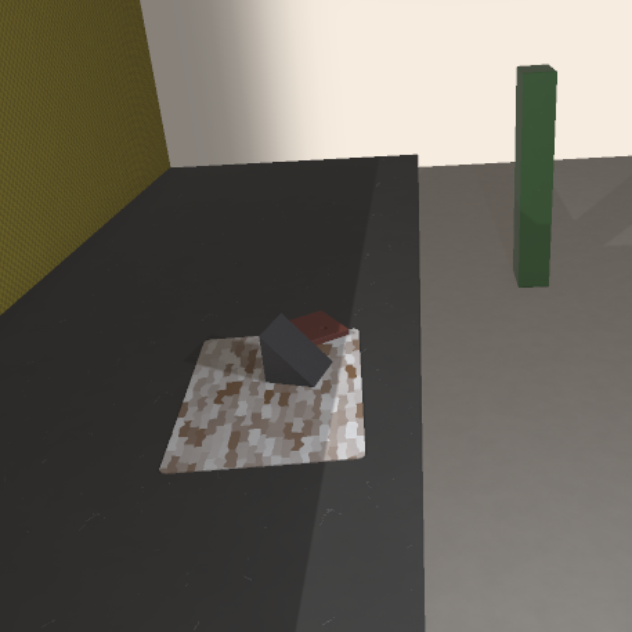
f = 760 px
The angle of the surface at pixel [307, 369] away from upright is 45 degrees.
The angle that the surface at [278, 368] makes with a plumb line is 0 degrees.
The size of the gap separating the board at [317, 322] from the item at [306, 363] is 33 millimeters.
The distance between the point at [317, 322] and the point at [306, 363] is 157 millimeters.
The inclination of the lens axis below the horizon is 25 degrees.
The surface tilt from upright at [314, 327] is 89 degrees.
